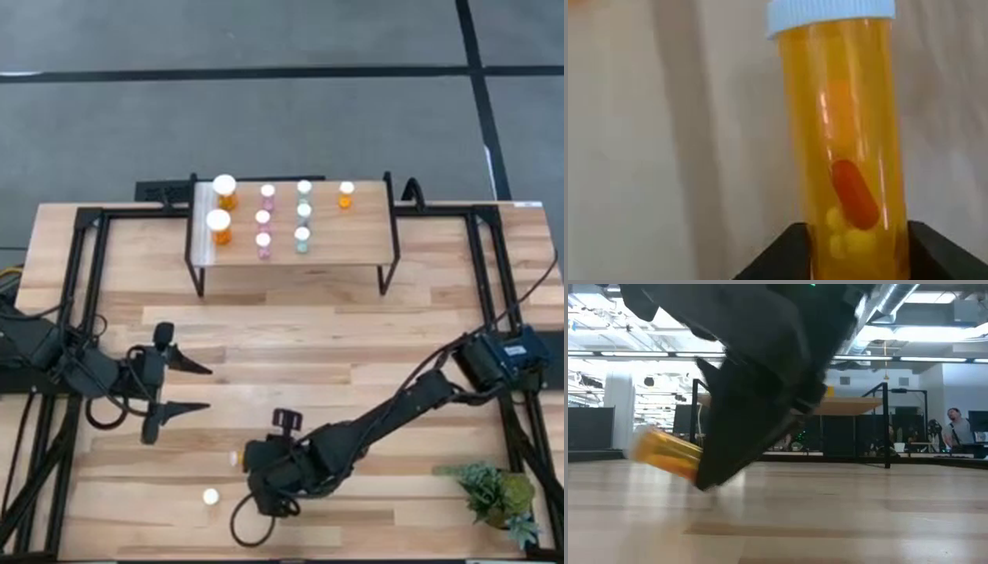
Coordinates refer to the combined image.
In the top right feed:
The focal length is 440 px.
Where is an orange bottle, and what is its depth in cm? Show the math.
Pixel: (848, 140)
Edges: (795, 142), (896, 136)
Size in pixels = √((896 − 795)² + (142 − 136)²) = 101 px
Actual size ≈ 2.1 cm
Depth = focal length × actual size ÷ size in pixels = 440 × 2.1 ÷ 101 = 9.1 cm
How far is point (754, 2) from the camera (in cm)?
12.2
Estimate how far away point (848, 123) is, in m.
0.088
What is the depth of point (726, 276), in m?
0.110
